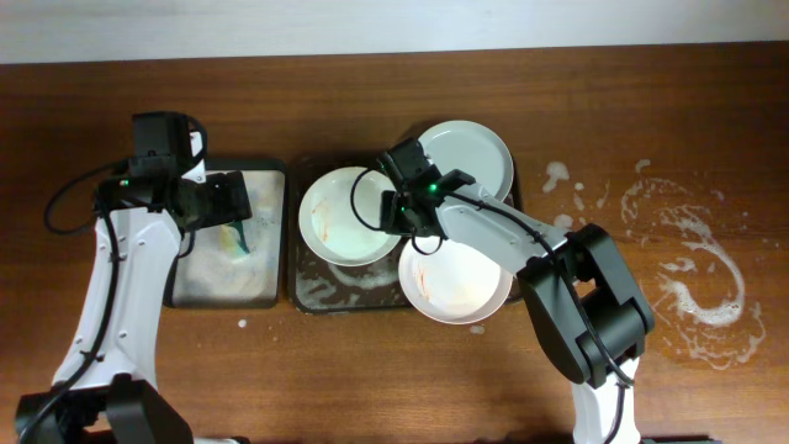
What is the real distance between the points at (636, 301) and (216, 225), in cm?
51.2
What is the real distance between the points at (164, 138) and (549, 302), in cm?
43.1
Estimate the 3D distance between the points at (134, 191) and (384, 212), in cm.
38.8
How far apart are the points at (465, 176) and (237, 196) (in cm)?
30.7
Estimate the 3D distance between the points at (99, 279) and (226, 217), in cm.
26.1
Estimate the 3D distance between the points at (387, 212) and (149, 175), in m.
0.377
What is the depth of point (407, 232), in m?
0.859
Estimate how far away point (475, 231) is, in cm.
61.8
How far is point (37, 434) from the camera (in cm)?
40.4
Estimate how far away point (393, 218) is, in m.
0.856
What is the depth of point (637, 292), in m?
0.519
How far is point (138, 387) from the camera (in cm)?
41.0
